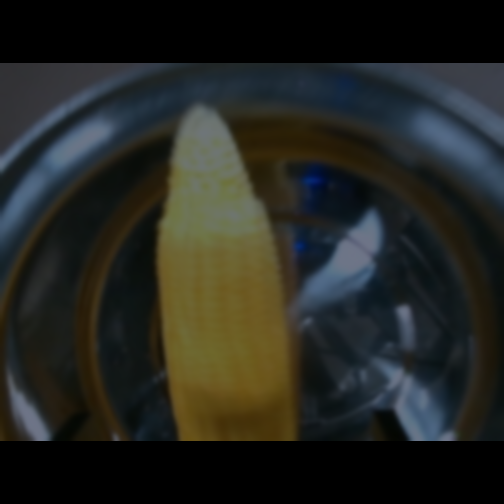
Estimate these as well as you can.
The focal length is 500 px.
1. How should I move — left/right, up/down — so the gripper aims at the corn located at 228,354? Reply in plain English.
Move 3 mm to the left and 21 mm up to align with the corn located at 228,354.
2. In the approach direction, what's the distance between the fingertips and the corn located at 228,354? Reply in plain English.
Estimated 6 mm.
